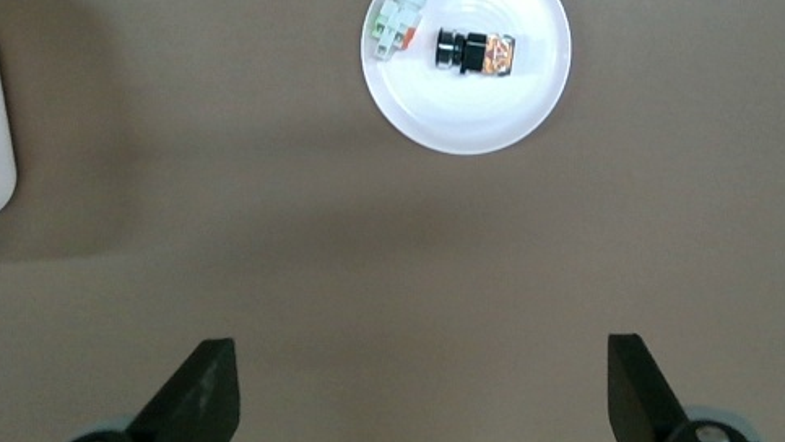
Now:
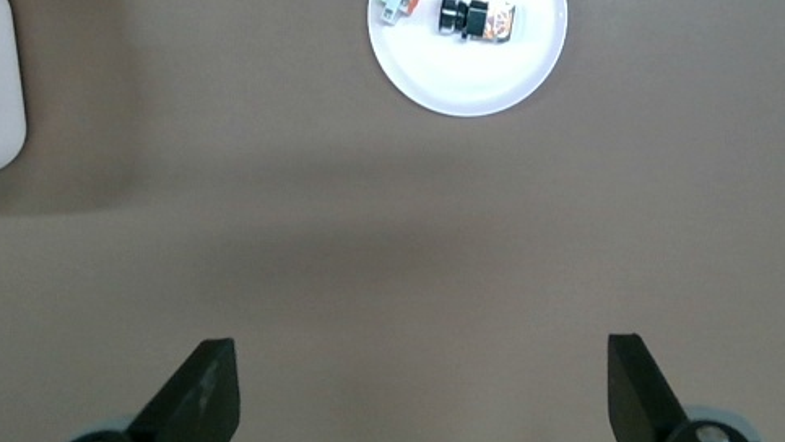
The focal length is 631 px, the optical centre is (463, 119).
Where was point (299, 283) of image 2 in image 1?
[301, 326]
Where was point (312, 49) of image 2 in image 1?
[306, 87]
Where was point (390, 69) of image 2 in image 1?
[387, 107]
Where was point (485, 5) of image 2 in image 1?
[483, 38]
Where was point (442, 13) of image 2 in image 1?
[439, 48]
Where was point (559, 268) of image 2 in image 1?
[569, 307]
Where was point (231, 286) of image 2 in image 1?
[231, 330]
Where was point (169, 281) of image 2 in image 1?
[168, 326]
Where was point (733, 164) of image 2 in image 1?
[750, 197]
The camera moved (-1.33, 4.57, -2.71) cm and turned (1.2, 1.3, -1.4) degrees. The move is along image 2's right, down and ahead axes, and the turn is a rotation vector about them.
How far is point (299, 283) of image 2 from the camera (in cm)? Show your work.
Same point in image 1: (301, 326)
Lens distortion: small
Corrected for the turn = (301, 326) rotated by (-1.2, -1.3, 1.4) degrees = (279, 338)
Shift in y = 338 − 283 = 55 px
Pixels from centre = 338 − 119 = 219 px
Depth = (focal length × move down − pixels from centre × move ahead) ÷ shift = (631 × 4.57 − 219 × (-2.71)) ÷ 55 = (2883.67 − (-593.49)) ÷ 55 = 3477.16 ÷ 55 = 63.2 cm
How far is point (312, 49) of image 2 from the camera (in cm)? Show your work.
Same point in image 1: (306, 87)
Lens distortion: small
Corrected for the turn = (306, 87) rotated by (-1.2, -1.3, 1.4) degrees = (292, 96)
Shift in y = 96 − 49 = 47 px
Pixels from centre = 96 − 119 = -23 px
Depth = (focal length × move down − pixels from centre × move ahead) ÷ shift = (631 × 4.57 − (-23) × (-2.71)) ÷ 47 = (2883.67 − 62.33) ÷ 47 = 2821.34 ÷ 47 = 60.0 cm
